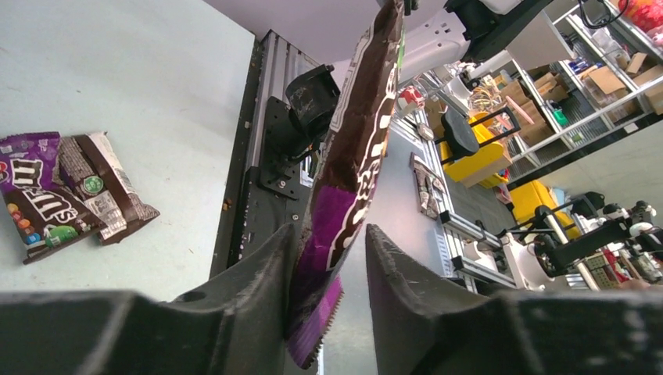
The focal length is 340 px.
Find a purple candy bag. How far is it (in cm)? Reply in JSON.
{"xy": [355, 142], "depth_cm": 9.7}
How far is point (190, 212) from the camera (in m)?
0.40
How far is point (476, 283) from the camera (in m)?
0.78
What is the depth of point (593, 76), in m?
3.57
